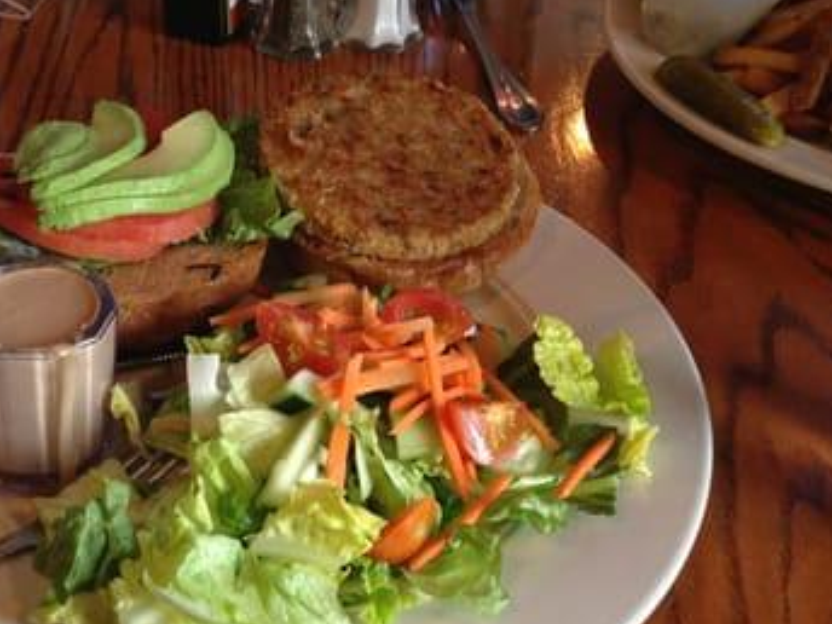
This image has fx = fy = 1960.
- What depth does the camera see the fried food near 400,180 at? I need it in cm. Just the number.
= 73.9
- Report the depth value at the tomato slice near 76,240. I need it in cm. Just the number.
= 67.8
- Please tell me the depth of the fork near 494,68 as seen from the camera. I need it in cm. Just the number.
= 87.9
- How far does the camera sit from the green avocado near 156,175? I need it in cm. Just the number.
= 68.7
